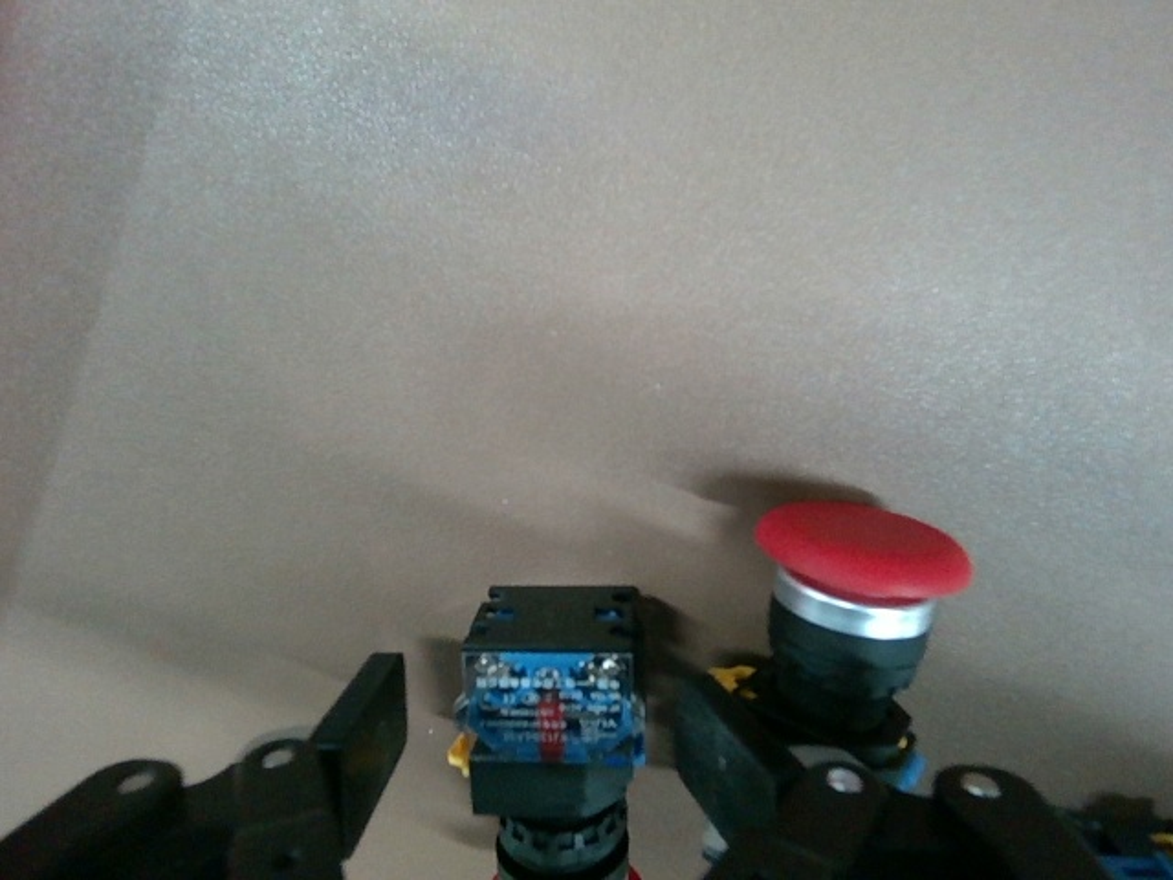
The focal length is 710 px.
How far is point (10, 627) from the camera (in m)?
0.17
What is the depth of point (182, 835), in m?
0.10
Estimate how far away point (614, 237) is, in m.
0.14
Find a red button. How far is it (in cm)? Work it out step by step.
Pixel: (866, 554)
Edges: (757, 524), (968, 582)
Apparent span = sqrt((968 - 757)^2 + (582 - 524)^2) = 219 px
Physical span ≈ 3.9 cm
Depth = focal length * physical span / apparent span = 710 * 3.9 / 219 = 12.6 cm
